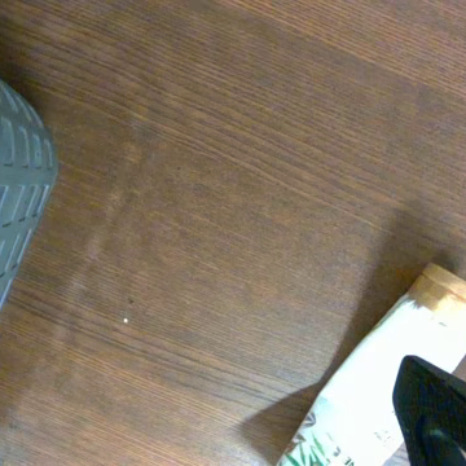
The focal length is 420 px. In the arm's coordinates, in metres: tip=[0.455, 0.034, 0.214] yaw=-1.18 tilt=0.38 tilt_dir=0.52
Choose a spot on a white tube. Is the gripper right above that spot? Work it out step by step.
White tube: at (348, 434)
Spot straight below the gripper: (205, 256)
Offset right in the picture ≈ 0.101 m
Offset up in the picture ≈ -0.120 m
Picture right, in the arm's axes = (cos(yaw), sin(yaw)) = (cos(-1.18), sin(-1.18)) = (0.381, -0.925)
Picture up, in the arm's axes = (-sin(yaw), cos(yaw)) = (0.925, 0.381)
Move = offset right × picture right + offset up × picture up = 0.101 × (0.381, -0.925) + (-0.120) × (0.925, 0.381) = (-0.073, -0.139) m
Target = tip + move = (0.455, 0.034) + (-0.073, -0.139) = (0.382, -0.105) m
Length of the move = √((-0.073)² + (-0.139)²) = 0.157 m
Lined up (within 0.02 m)? 0.157 ≥ 0.02, so no
